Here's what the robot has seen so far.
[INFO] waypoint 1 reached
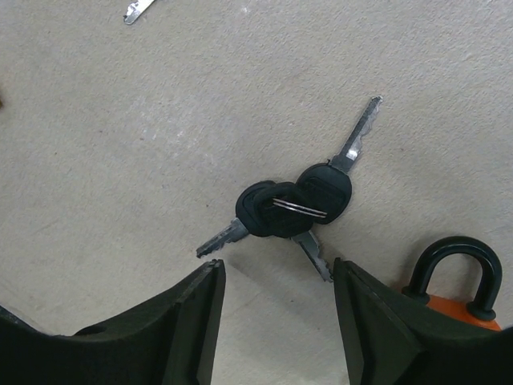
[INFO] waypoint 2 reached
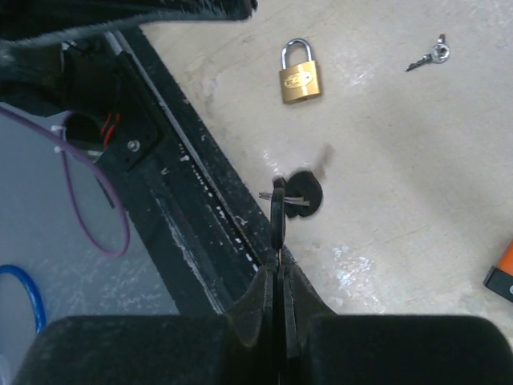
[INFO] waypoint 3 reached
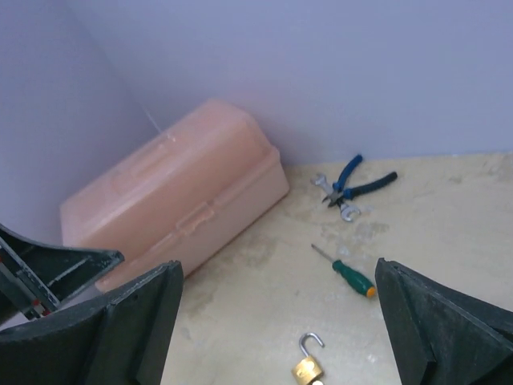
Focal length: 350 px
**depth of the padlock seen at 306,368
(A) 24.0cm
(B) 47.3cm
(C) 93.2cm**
B

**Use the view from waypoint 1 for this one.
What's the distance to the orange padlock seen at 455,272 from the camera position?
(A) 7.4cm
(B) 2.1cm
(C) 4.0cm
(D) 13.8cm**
D

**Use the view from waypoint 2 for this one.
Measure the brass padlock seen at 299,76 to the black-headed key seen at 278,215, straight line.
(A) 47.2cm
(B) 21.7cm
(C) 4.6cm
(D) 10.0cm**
B

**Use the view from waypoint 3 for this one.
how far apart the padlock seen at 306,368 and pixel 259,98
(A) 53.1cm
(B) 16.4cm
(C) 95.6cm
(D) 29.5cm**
A

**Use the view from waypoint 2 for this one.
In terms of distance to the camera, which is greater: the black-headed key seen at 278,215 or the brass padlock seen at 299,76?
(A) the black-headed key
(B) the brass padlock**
B

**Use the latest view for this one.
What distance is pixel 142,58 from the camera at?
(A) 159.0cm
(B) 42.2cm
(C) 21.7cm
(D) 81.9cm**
D

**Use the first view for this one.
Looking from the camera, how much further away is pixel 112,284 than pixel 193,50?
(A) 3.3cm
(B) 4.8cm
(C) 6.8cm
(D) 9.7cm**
B

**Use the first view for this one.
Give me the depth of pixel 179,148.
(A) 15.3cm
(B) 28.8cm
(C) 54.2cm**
A

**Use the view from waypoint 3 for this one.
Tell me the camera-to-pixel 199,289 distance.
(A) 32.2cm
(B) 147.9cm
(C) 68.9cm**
C

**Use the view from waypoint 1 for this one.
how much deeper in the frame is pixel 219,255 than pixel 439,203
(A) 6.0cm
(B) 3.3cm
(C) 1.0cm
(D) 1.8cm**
B

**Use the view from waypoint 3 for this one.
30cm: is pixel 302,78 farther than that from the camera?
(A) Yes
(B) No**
A

